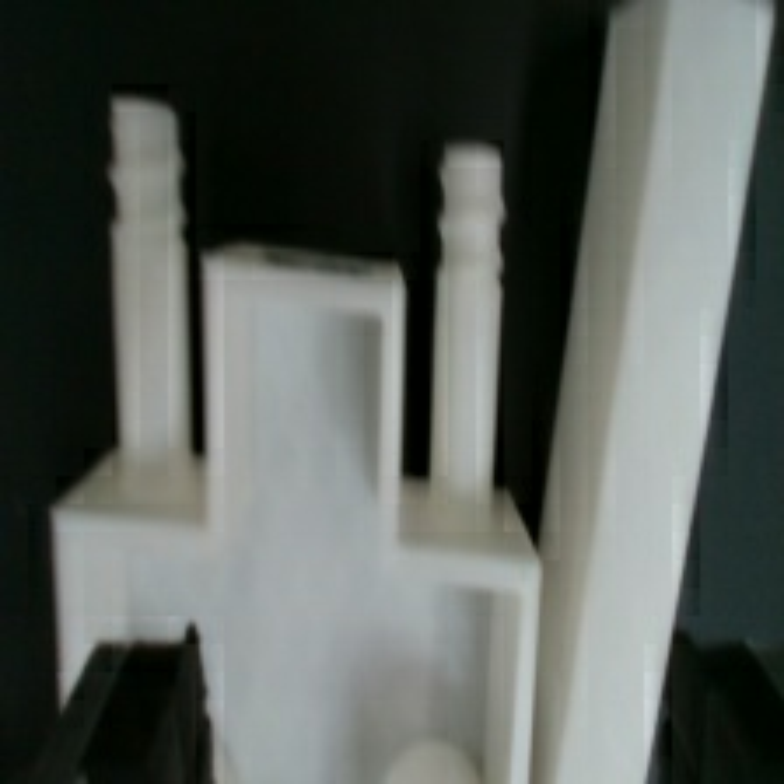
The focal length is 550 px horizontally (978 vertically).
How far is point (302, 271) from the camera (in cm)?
11.3
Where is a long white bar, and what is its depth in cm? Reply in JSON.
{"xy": [649, 386], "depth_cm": 11.2}
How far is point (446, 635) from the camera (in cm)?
14.4
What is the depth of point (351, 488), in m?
0.140
